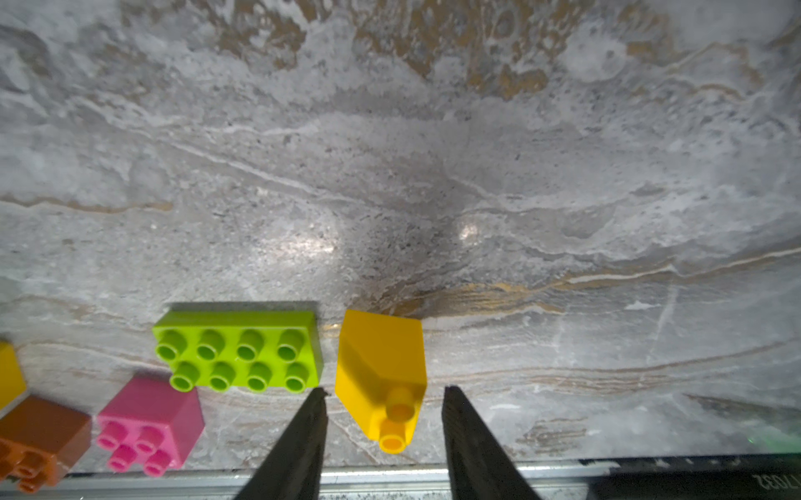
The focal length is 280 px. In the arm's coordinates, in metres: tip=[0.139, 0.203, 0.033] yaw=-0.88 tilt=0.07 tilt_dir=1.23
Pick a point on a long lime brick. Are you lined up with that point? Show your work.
Long lime brick: at (238, 350)
Going straight down, the gripper lands at: (390, 404)
Offset right in the image ≈ -0.060 m
Offset up in the image ≈ 0.006 m
Image right, in the arm's axes = (cos(yaw), sin(yaw)) = (cos(-0.88), sin(-0.88)) = (0.637, -0.771)
Image up, in the arm's axes = (-sin(yaw), cos(yaw)) = (0.771, 0.637)
Move = offset right × image right + offset up × image up = -0.060 × (0.637, -0.771) + 0.006 × (0.771, 0.637) = (-0.034, 0.050) m
New position = tip + move = (0.139, 0.203) + (-0.034, 0.050) = (0.105, 0.253) m
Distance to move = √((-0.034)² + 0.050²) = 0.060 m
Lined up (within 0.02 m)? 0.060 ≥ 0.02, so no
